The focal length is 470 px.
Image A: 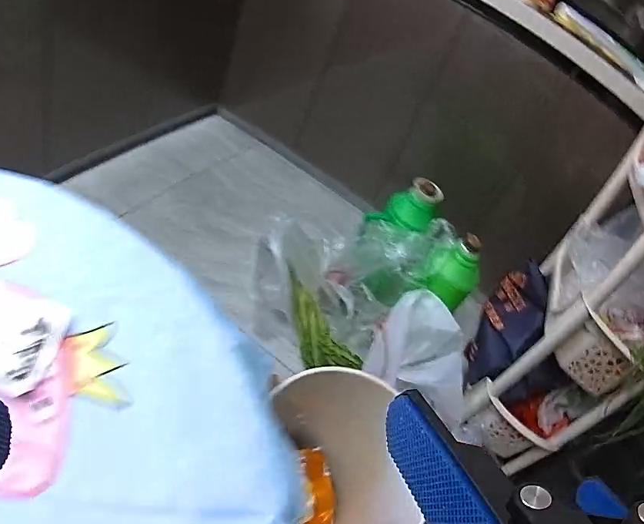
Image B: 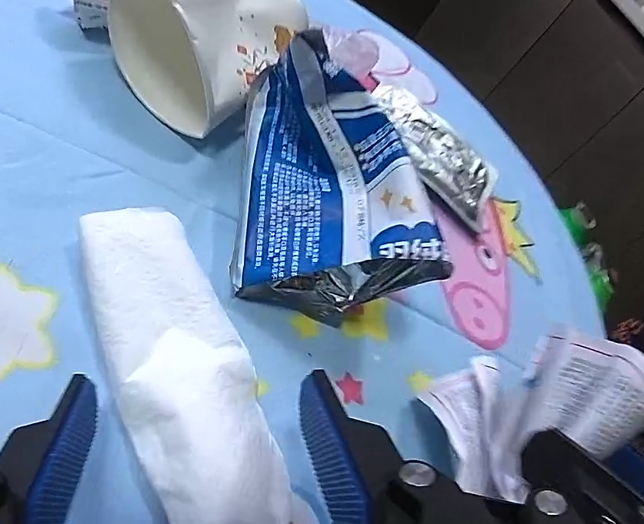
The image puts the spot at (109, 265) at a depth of 136 mm.
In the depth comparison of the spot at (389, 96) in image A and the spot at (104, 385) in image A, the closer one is the spot at (104, 385) in image A.
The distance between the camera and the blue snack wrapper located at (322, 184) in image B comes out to 184 mm.
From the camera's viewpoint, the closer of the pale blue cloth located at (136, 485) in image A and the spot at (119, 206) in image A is the pale blue cloth located at (136, 485) in image A.
